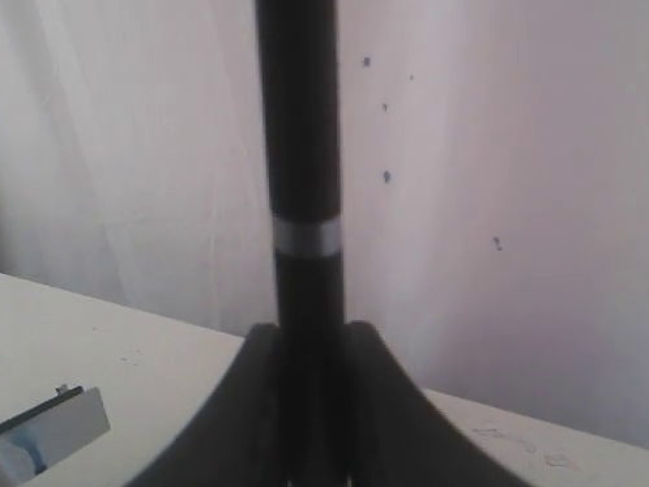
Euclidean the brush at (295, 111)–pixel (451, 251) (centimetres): 51.1
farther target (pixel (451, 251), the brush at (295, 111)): pixel (451, 251)
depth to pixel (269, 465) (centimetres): 8.9
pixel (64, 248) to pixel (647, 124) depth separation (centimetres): 65.9
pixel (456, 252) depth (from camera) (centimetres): 57.3
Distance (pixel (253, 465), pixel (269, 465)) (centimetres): 1.3
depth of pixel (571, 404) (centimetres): 55.7
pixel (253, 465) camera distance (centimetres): 7.6
